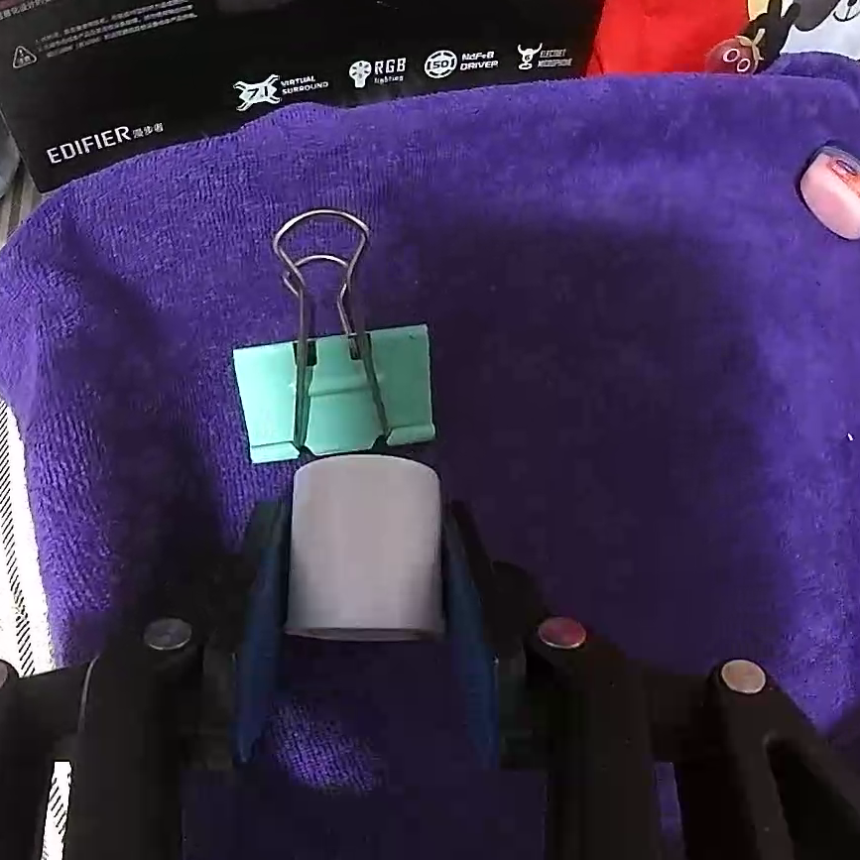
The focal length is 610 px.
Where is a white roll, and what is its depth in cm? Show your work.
Position in the image: (369, 514)
Edges: (292, 547), (440, 547)
Span in pixels = 440 - 292 = 148 px
Actual span ~ 2.6 cm
Distance = focal length * actual span / span in pixels = 610 * 2.6 / 148 = 10.7 cm
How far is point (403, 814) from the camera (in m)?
0.097
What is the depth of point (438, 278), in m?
0.158
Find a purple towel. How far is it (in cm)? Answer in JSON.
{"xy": [688, 411], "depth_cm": 14.0}
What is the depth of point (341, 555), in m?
0.097
